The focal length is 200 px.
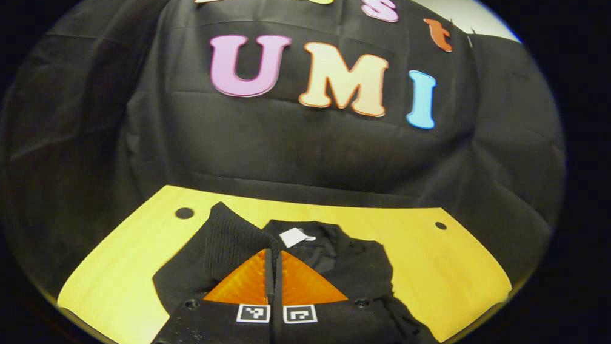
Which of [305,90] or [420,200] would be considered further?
[420,200]

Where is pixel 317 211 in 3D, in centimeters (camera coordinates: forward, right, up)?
(56.5, 3.9, -13.4)

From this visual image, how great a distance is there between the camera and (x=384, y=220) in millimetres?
564

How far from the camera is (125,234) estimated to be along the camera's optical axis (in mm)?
259

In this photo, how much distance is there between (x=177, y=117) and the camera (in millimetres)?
628

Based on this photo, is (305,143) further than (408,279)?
Yes

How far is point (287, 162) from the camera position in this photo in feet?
2.355

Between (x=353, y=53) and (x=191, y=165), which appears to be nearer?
(x=353, y=53)

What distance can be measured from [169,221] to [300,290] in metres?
0.421

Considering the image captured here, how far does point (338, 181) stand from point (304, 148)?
7.73 inches

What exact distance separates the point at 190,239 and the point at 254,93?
1.899 feet

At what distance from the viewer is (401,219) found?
58.0 centimetres

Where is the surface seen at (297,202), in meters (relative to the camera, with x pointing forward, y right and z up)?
(0.773, -0.032, -0.140)

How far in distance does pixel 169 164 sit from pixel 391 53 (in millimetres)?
1095

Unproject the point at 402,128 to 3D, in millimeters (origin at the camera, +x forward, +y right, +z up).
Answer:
(690, 400, 194)

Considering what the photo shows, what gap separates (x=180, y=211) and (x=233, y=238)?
0.344 metres

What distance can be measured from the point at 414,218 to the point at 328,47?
2.516 ft

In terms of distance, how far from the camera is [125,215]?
0.545 meters

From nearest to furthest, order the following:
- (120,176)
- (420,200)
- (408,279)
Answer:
(408,279) < (120,176) < (420,200)

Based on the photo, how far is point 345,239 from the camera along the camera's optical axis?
1.361ft

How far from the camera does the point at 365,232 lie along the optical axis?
49.3cm

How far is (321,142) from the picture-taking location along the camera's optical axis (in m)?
0.697

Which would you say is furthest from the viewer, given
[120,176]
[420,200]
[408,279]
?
[420,200]
